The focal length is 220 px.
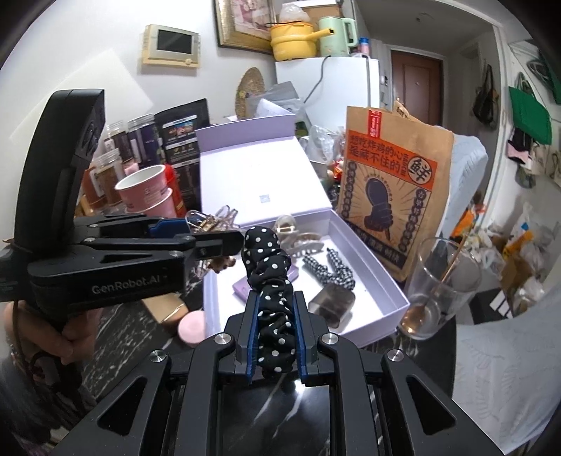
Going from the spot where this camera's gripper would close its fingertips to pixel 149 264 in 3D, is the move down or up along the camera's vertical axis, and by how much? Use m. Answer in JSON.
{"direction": "up", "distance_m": 0.026}

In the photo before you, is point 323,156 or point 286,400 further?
point 323,156

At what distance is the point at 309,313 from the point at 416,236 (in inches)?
8.95

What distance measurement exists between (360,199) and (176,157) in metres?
0.404

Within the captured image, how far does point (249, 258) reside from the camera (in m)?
0.139

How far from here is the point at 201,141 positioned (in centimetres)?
42.0

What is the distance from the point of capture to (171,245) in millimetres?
107

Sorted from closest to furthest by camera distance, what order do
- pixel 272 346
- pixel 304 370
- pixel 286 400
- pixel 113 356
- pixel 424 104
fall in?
pixel 304 370
pixel 272 346
pixel 286 400
pixel 113 356
pixel 424 104

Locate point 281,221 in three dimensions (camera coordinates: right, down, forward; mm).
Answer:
(9, -30, 350)

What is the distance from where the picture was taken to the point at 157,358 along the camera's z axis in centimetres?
6.1

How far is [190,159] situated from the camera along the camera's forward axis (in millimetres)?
444

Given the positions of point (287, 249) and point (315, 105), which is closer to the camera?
point (287, 249)

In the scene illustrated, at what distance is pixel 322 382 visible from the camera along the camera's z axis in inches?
2.59

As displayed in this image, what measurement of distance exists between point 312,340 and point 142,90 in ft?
2.345

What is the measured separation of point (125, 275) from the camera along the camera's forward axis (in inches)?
2.87

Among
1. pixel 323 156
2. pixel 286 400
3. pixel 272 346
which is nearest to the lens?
pixel 272 346

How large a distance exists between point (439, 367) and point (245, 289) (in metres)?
0.287

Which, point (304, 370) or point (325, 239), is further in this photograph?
point (325, 239)

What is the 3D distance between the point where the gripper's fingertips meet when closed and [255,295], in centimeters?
2.2

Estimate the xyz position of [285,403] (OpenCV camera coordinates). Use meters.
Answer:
(0.010, 0.174, 0.181)

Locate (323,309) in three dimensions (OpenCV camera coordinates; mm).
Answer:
(55, 81, 238)

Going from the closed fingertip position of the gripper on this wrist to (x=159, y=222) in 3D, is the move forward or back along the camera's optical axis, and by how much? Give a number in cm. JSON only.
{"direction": "forward", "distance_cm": 2.4}

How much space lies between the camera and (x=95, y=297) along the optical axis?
0.209 feet

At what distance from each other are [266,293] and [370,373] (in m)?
0.064

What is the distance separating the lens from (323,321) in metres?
0.094

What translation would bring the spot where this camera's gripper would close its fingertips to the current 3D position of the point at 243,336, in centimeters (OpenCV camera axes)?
(-1.4, 0.2, -5.0)

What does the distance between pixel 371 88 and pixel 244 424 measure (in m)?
1.140
